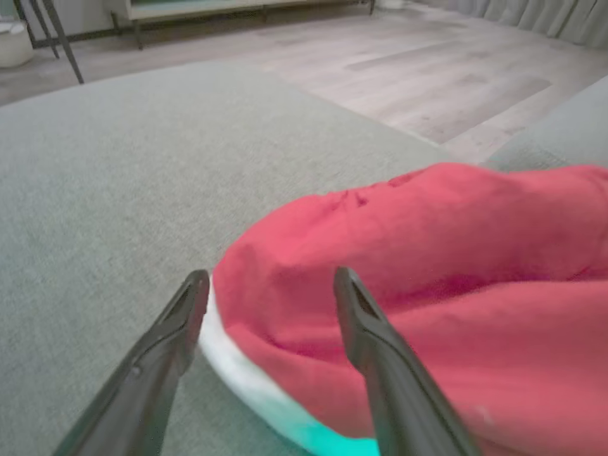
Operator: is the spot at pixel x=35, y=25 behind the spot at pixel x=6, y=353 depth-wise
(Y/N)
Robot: Y
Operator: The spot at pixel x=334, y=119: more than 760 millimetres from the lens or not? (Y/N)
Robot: N
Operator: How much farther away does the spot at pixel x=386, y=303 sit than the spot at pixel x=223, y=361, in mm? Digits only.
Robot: 20
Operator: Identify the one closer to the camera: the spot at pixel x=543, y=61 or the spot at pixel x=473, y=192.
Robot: spot at pixel x=473, y=192
